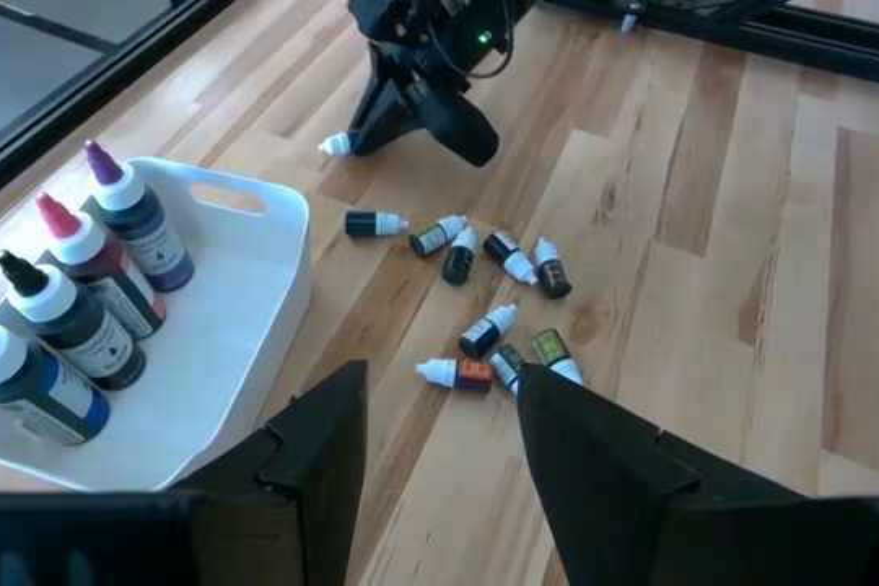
**Which direction, right or left, would a robot push the white square plastic tray at 184,412 to get it to the white cap at 438,368?
[A] left
[B] right**
B

**Which sideways move, left or right, gets the gripper away from the dark food coloring bottle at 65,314?
[A] right
[B] left**
A

**Does a forward move of 20 in take the gripper's fingertips past the white cap at 438,368?
[A] No
[B] Yes**
B

